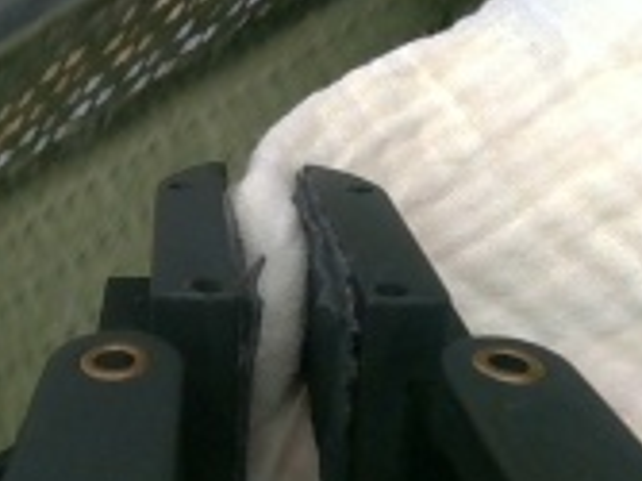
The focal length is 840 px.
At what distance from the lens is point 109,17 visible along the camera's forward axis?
0.32 metres

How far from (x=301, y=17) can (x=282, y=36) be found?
0.01 meters

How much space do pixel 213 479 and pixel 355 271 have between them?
2.6cm

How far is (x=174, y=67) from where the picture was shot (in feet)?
1.19

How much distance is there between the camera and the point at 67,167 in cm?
35.9

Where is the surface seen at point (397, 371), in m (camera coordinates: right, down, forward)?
(0.007, 0.013, 0.083)

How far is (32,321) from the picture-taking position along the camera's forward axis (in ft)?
1.08

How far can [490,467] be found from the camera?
66mm

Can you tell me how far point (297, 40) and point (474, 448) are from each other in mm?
310

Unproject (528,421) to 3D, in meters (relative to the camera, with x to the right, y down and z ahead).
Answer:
(0.016, 0.015, 0.070)

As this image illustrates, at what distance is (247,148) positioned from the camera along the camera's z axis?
343 millimetres

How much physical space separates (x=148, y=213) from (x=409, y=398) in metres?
0.27

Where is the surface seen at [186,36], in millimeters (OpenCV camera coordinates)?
(-58, -87, 355)

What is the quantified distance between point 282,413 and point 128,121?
0.29m

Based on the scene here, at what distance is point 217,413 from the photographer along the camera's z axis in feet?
0.28

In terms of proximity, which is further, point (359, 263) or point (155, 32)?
point (155, 32)

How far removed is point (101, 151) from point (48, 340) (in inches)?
3.43

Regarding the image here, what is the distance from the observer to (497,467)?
6.5 centimetres

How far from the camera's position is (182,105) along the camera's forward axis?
359 mm
